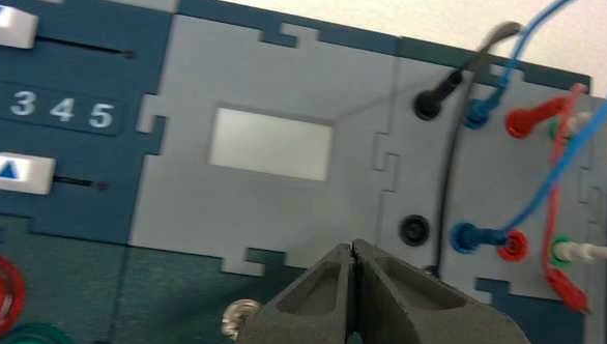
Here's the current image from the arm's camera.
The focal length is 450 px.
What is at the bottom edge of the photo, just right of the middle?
It is the dark, pointed tip of the gripper, with its jaws close together.
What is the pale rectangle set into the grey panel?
A small blank display
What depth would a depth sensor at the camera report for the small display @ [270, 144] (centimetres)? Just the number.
19
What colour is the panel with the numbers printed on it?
Dark blue
